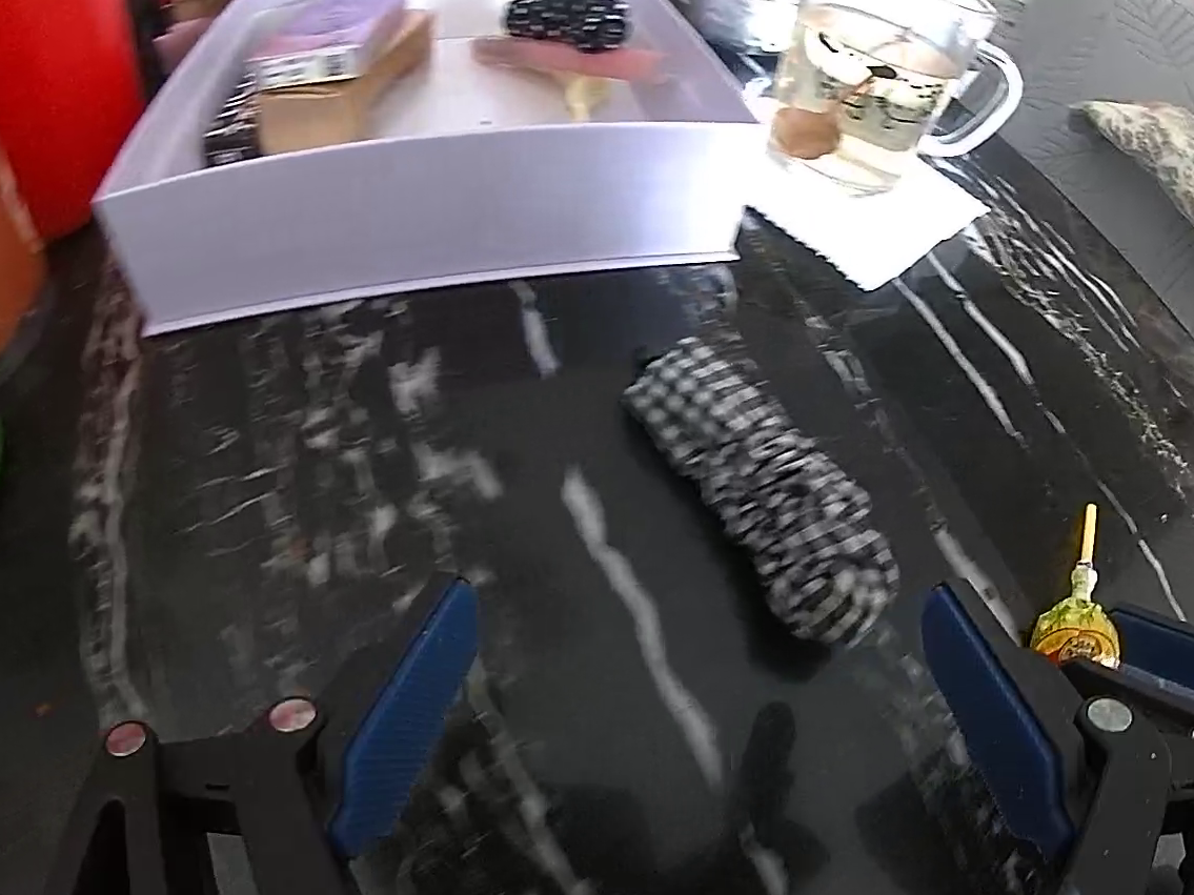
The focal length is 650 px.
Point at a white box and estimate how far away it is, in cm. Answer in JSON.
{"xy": [507, 188], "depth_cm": 18.6}
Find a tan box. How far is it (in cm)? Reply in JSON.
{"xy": [331, 113], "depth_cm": 20.7}
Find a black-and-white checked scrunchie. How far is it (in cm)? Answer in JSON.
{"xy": [782, 497], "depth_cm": 15.2}
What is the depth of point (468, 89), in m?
0.284
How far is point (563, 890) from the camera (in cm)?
11.0
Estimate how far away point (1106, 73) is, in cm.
45.8
